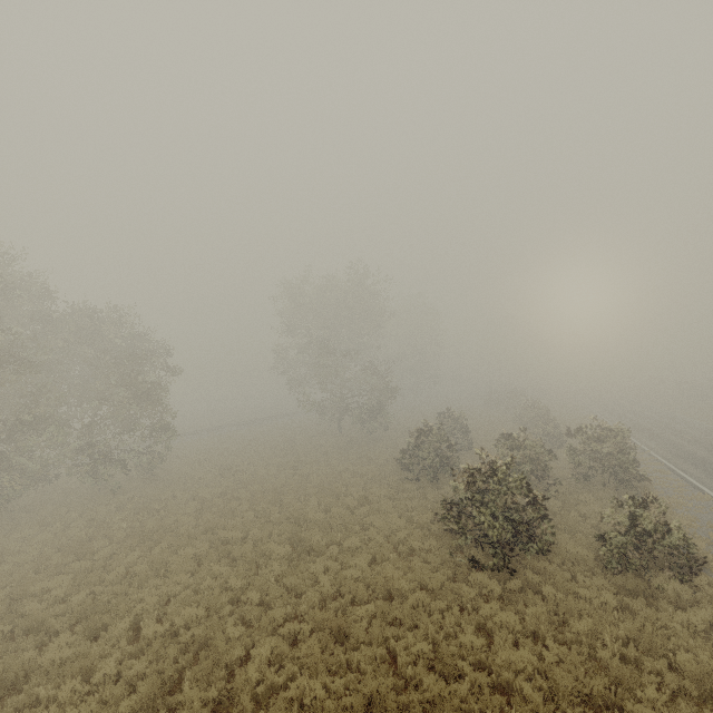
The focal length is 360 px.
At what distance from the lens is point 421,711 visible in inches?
284

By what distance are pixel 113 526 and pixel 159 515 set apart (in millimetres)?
2164

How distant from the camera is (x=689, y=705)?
694cm

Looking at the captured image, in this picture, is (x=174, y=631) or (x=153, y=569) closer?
(x=174, y=631)

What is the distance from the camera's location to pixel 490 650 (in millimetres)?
8836

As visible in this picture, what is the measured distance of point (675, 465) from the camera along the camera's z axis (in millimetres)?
21375

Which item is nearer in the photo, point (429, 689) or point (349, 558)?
point (429, 689)

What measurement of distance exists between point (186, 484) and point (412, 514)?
15.8 meters

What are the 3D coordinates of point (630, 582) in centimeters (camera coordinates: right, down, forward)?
(790, 652, 1030)

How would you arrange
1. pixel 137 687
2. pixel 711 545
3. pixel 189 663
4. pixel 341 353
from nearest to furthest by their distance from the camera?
pixel 137 687 < pixel 189 663 < pixel 711 545 < pixel 341 353

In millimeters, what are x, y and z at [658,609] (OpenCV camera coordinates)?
(7828, 6560, 9227)

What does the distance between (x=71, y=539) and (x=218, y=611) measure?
1018 cm

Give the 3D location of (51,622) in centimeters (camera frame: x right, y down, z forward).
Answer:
(-875, 763, 1023)

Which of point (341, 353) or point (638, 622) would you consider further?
point (341, 353)

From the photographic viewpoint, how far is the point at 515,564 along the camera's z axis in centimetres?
1149

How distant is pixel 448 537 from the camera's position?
13602 millimetres

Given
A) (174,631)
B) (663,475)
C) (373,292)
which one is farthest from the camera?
(373,292)

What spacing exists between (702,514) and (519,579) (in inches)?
414

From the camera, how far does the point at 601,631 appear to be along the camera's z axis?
8.96 meters

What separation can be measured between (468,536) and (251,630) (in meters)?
8.14
